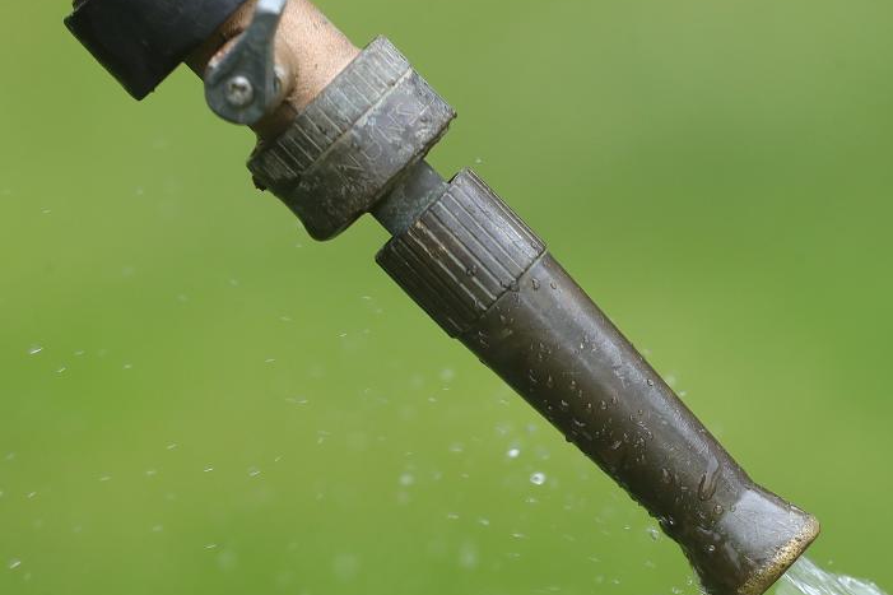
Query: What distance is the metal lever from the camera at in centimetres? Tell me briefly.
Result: The depth is 46.0 centimeters.
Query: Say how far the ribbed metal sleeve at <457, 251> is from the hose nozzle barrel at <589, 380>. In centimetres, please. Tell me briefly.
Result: Straight line: 3.7 centimeters.
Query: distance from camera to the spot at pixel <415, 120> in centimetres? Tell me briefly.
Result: Approximately 48.1 centimeters.
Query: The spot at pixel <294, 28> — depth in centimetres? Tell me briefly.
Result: 48.3 centimeters or so.
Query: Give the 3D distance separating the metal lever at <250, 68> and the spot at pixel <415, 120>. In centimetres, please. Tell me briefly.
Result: About 3.7 centimeters apart.
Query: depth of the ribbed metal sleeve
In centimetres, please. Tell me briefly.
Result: Maybe 48.6 centimeters.
